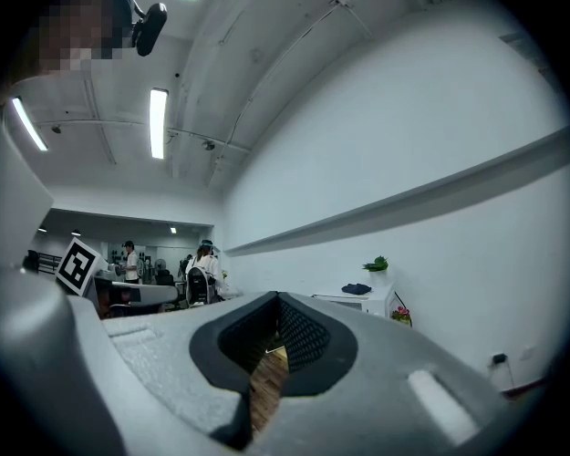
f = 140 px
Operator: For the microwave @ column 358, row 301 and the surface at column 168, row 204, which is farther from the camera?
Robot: surface at column 168, row 204
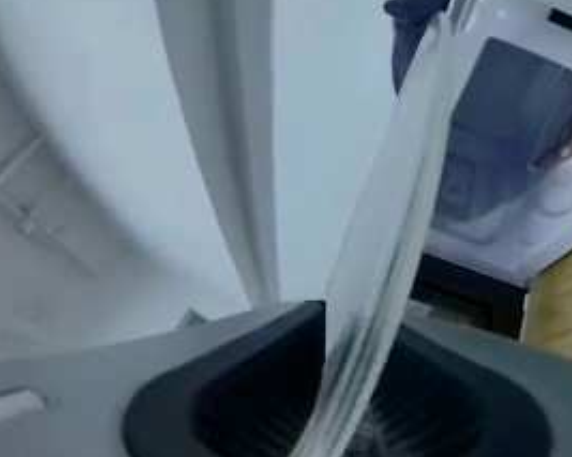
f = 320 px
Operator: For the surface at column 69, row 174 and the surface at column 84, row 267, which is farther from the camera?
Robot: surface at column 84, row 267
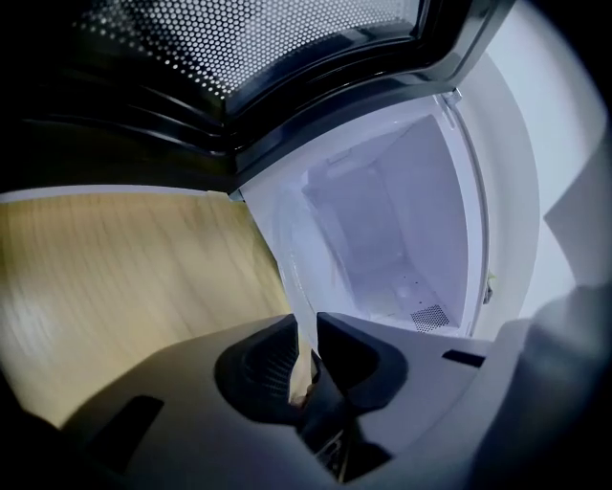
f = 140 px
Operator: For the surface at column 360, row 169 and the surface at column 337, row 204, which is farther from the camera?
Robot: surface at column 337, row 204
